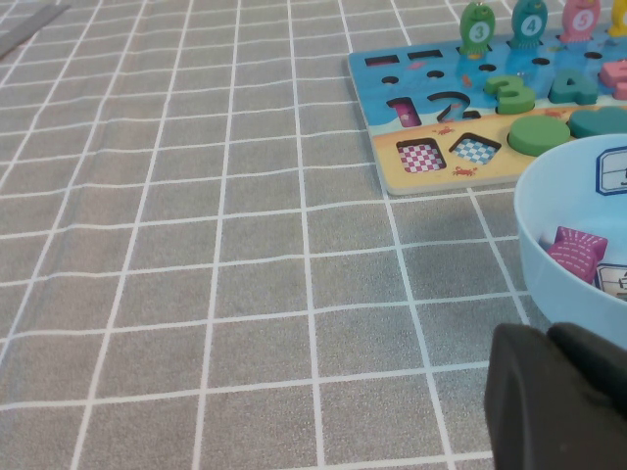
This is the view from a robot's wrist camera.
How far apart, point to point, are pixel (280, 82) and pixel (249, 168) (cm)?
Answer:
12.8 cm
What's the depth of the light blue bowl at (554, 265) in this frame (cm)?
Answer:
24.2 cm
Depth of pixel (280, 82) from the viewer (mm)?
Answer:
510 mm
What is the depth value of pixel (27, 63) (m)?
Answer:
0.594 m
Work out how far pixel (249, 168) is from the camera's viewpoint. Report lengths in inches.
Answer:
16.3 in
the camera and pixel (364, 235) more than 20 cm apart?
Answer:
yes
